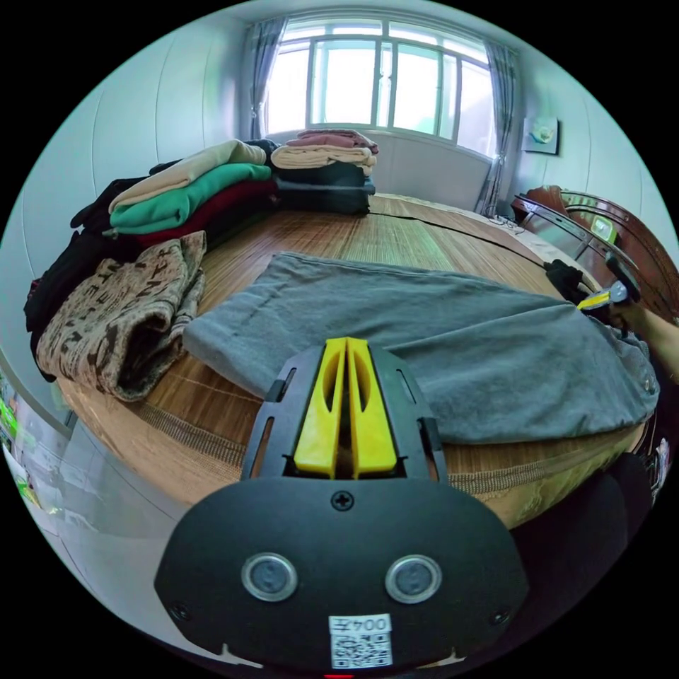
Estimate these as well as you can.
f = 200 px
Operator: Taking depth into account, what's the distance between the grey-blue jeans at 424,332 and the bamboo mat at 353,233?
1) 213 mm
2) 527 mm
3) 135 mm
4) 335 mm
Robot: 4
Operator: I'd like to know the distance between pixel 476,252 and pixel 496,205.
1) 2189 mm
2) 1321 mm
Robot: 1
Operator: Quick one: depth of the bamboo mat at 353,233?
1) 779 mm
2) 404 mm
3) 210 mm
4) 109 mm
Robot: 2
Operator: Please tell me the depth of pixel 476,252 as seen from the camera.
1) 276 mm
2) 640 mm
3) 420 mm
Robot: 3
Operator: How far away does the grey-blue jeans at 424,332 sit from the point where this was shot?
1) 89 mm
2) 125 mm
3) 176 mm
4) 247 mm
Robot: 3
Operator: Which is the more distant of pixel 267,254 and pixel 402,312?
1) pixel 402,312
2) pixel 267,254
Robot: 2
Operator: If you measured from the camera, would pixel 496,205 or pixel 333,204 be closer?
1) pixel 333,204
2) pixel 496,205
Robot: 1
